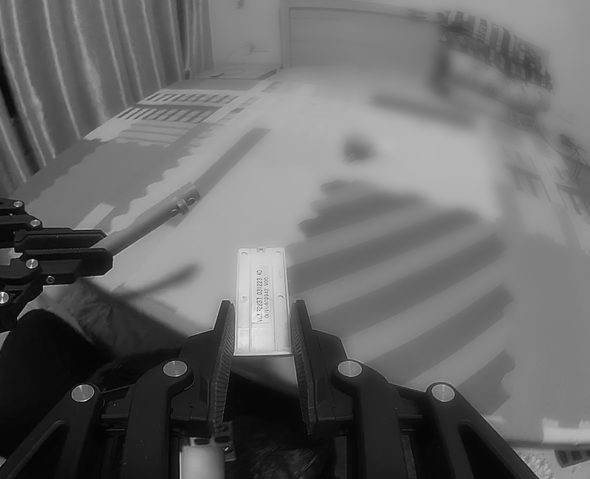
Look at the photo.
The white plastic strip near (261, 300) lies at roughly 13 cm from the camera.
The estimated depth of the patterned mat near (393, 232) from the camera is 24 cm.
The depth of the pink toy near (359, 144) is 31 cm.
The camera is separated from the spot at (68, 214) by 27 cm.
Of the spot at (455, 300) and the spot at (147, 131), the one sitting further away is the spot at (147, 131).
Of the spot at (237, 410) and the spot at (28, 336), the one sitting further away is the spot at (28, 336).
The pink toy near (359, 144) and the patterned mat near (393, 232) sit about 12 cm from each other.
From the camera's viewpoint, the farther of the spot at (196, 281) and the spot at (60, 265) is the spot at (196, 281).
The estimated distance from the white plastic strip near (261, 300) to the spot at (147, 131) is 39 cm.
